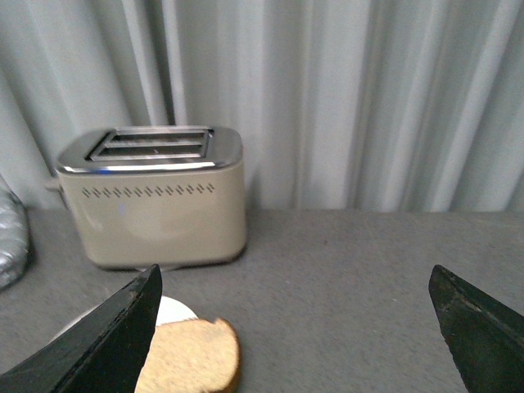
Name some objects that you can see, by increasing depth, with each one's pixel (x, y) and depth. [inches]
bread slice: [191, 355], 13.8 in
beige toaster: [137, 197], 16.7 in
white plate: [170, 309], 16.7 in
silver plastic bag: [14, 228], 20.9 in
white curtain: [378, 105], 23.4 in

